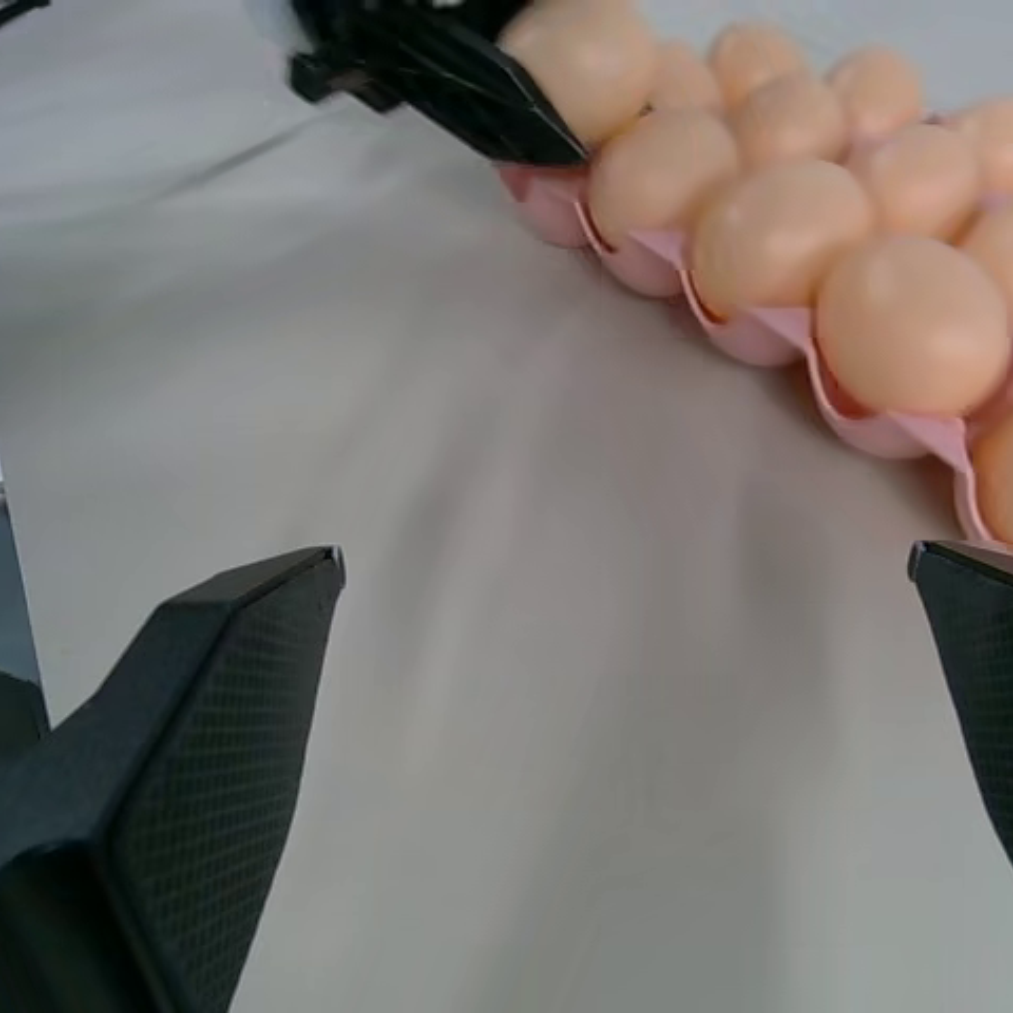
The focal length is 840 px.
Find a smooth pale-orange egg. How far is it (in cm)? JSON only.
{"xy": [912, 317], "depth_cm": 17.8}
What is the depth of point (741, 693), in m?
0.176
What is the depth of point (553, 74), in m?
0.222
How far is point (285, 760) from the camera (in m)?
0.084
